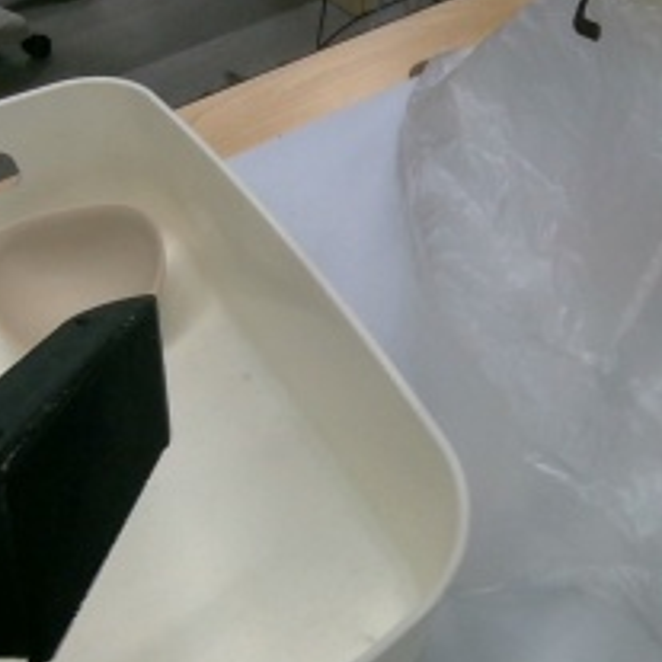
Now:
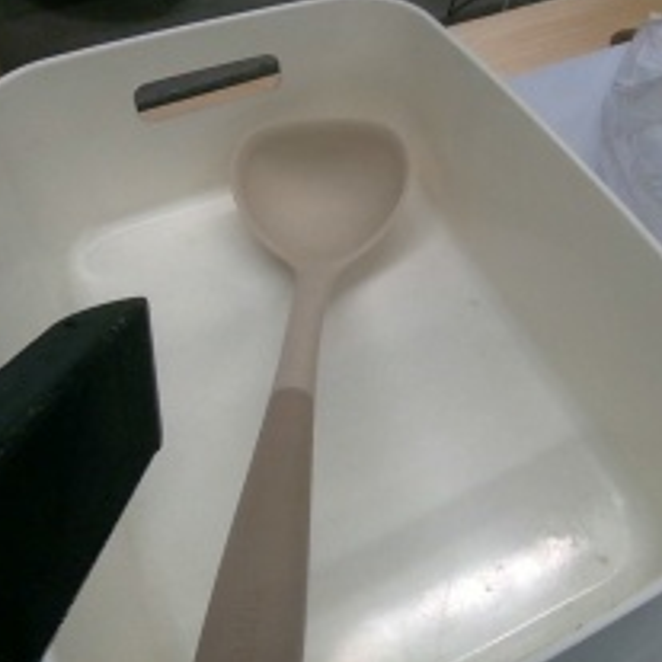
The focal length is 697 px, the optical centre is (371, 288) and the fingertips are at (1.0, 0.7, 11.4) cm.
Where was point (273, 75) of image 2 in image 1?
[15, 171]
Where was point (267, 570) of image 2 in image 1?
out of view
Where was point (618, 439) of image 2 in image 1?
[379, 506]
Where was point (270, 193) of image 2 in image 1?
[23, 294]
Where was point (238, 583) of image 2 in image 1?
out of view
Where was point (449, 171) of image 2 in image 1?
[205, 243]
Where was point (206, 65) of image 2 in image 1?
out of view
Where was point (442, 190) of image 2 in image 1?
[206, 263]
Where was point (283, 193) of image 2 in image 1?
[38, 291]
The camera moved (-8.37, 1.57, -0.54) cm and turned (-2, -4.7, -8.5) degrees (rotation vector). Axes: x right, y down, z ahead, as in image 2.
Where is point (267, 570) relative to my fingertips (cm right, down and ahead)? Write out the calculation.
Same point in image 1: out of view, so can't triangulate
Depth ≈ 16.1 cm
Right of the camera = (x - centre x) * depth / focal length = (267 - 371) * 16.1 / 697 = -2.4 cm
Down from the camera = (y - centre y) * depth / focal length = (570 - 288) * 16.1 / 697 = 6.5 cm
From the fingertips = (right, down, depth) - fingertips = (-2.4, 6.5, 16.1) - (1.0, 0.7, 11.4) = (-3.4, 5.8, 4.7) cm
Between the fingers? no
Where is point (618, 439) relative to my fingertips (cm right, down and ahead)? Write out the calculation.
Same point in image 1: (379, 506)
Lens distortion: small
Corrected for the turn = (379, 506) rotated by (2, 4.7, 8.5) degrees = (405, 483)
Shift in x = 405 - 618 = -213 px
Pixels from centre = 405 - 371 = 34 px
Depth = (focal length * move right - pixels from centre * move ahead) / shift = (697 * (-8.37) - 34 * (-0.54)) / (-213) = (-5833.89 - (-18.36)) / (-213) = -5815.53 / (-213) = 27.3 cm
Right of the camera = (x - centre x) * depth / focal length = (618 - 371) * 27.3 / 697 = 9.7 cm
Down from the camera = (y - centre y) * depth / focal length = (439 - 288) * 27.3 / 697 = 5.9 cm
From the fingertips = (right, down, depth) - fingertips = (9.7, 5.9, 27.3) - (1.0, 0.7, 11.4) = (8.7, 5.2, 15.9) cm
Between the fingers? no
